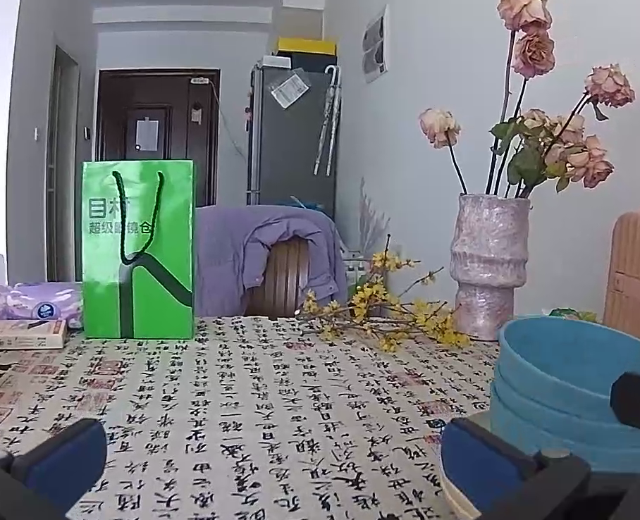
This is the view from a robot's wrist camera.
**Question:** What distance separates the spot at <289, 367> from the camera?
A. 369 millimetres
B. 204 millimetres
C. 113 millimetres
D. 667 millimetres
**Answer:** D. 667 millimetres

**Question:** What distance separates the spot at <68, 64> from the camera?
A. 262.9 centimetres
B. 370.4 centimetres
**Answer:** B. 370.4 centimetres

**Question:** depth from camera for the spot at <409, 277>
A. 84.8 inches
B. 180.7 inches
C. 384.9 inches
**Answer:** A. 84.8 inches

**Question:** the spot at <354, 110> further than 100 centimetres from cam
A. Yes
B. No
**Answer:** A. Yes

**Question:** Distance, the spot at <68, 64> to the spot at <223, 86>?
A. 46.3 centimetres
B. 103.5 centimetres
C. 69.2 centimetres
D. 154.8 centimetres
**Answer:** D. 154.8 centimetres

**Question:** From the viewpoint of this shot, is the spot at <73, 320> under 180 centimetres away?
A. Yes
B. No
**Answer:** A. Yes

